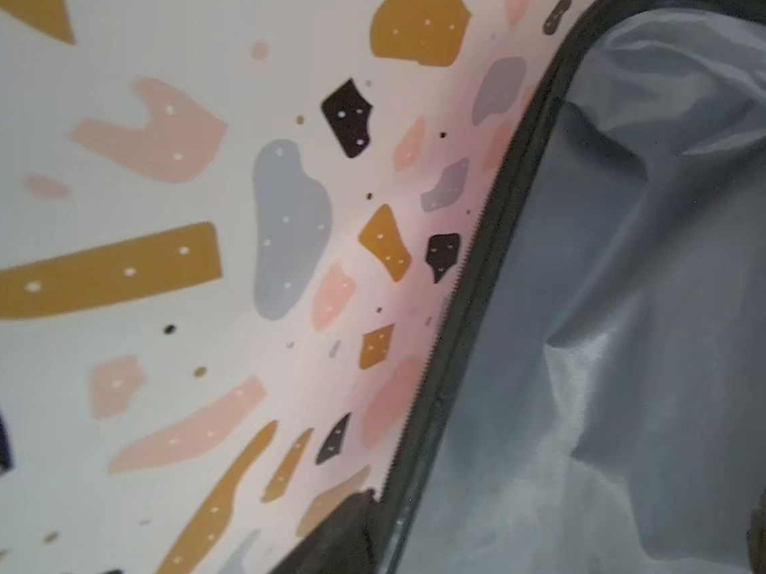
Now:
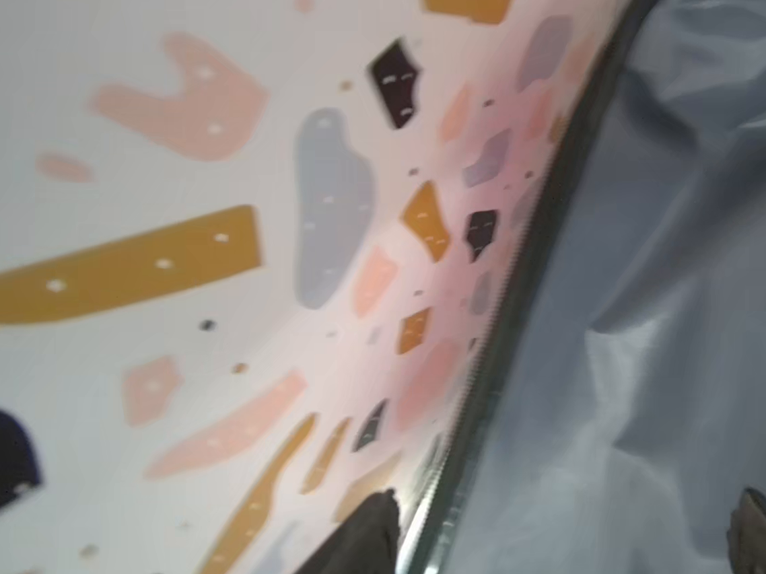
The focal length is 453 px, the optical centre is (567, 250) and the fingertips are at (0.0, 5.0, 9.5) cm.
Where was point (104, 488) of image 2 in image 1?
[69, 477]
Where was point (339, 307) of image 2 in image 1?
[298, 319]
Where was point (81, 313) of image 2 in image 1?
[54, 312]
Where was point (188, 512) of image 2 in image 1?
[148, 509]
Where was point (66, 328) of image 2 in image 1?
[40, 324]
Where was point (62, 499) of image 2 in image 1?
[31, 483]
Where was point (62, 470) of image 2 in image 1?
[30, 456]
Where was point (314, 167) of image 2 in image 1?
[271, 190]
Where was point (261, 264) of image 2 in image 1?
[220, 276]
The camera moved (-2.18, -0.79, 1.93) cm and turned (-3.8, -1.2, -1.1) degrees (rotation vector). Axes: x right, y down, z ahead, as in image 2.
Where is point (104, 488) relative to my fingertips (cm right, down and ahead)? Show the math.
Same point in image 1: (69, 477)
Lens distortion: small
Without the rotation = (69, 477) rotated by (3.8, 1.2, 1.1) degrees = (100, 427)
Shift in y = 427 − 488 = -61 px
Pixels from centre = 427 − 250 = 177 px
Depth = (focal length × move down − pixels from centre × move ahead) / shift = (453 × (-0.79) − 177 × 1.93) / (-61) = (-357.87 − 341.61) / (-61) = -699.48 / (-61) = 11.5 cm
Right of the camera ≈ -11.8 cm
Down from the camera ≈ 5.7 cm
From the fingertips = (right, down, depth) − fingertips = (-11.8, 5.7, 11.5) − (0.0, 5.0, 9.5) = (-11.8, 0.7, 2.0) cm
Is that point where the fingertips would close? no
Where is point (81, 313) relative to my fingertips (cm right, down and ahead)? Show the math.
Same point in image 1: (54, 312)
Lens distortion: small
Without the rotation = (54, 312) rotated by (3.8, 1.2, 1.1) degrees = (77, 271)
Shift in y = 271 − 313 = -42 px
Pixels from centre = 271 − 250 = 21 px
Depth = (focal length × move down − pixels from centre × move ahead) / shift = (453 × (-0.79) − 21 × 1.93) / (-42) = (-357.87 − 40.53) / (-42) = -398.4 / (-42) = 9.5 cm
Right of the camera = (x − centre x) × depth / focal length = (81 − 567) × 9.5 / 453 = -10.2 cm
Down from the camera = (y − centre y) × depth / focal length = (313 − 250) × 9.5 / 453 = 1.3 cm
From the fingertips = (right, down, depth) − fingertips = (-10.2, 1.3, 9.5) − (0.0, 5.0, 9.5) = (-10.2, -3.7, 0.0) cm
Is that point where the fingertips would close? no
